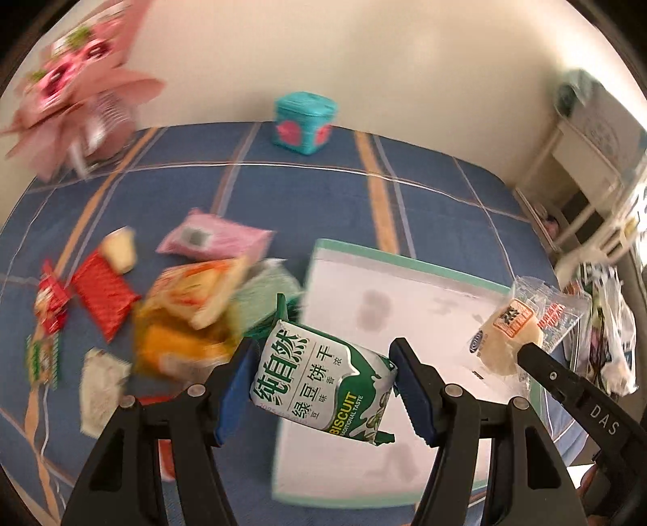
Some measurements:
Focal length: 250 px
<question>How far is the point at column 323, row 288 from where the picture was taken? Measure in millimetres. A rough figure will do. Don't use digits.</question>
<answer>two hundred forty-two millimetres</answer>
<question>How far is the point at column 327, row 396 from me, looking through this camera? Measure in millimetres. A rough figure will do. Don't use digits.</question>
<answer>ninety-two millimetres</answer>
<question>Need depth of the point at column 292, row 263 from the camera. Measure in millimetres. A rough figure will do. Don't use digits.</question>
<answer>two hundred fifty-two millimetres</answer>
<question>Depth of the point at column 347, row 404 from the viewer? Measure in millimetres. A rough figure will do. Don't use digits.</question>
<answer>ninety-two millimetres</answer>
